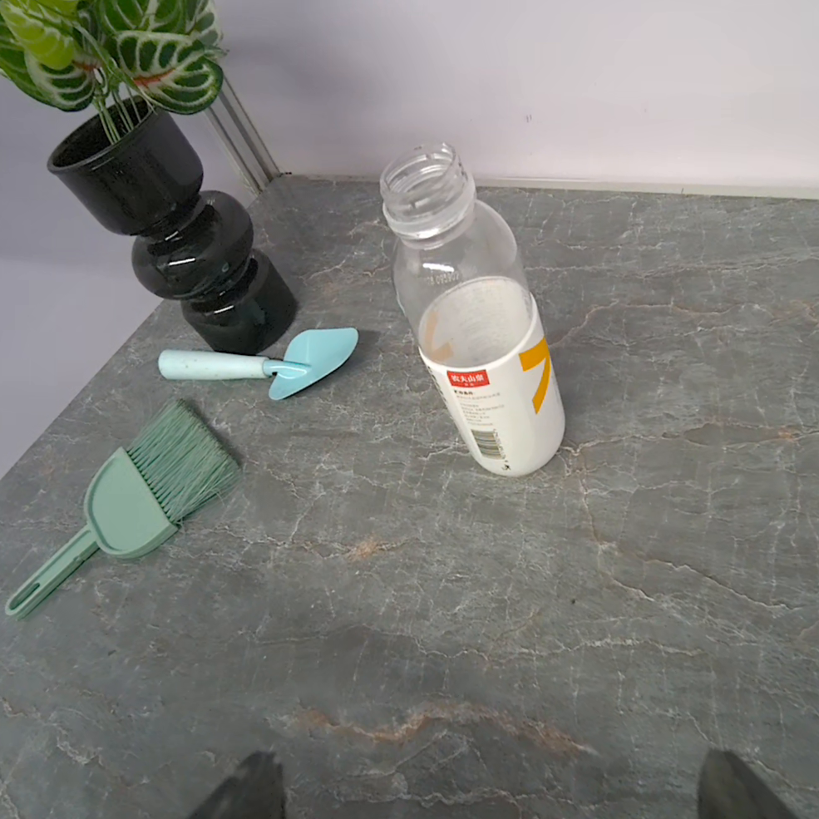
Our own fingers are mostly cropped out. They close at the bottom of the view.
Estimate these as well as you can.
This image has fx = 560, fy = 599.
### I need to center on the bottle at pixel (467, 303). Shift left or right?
Left.

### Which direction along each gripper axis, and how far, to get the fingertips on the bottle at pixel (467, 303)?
1.1 cm left / 3.6 cm up / 20.7 cm forward.

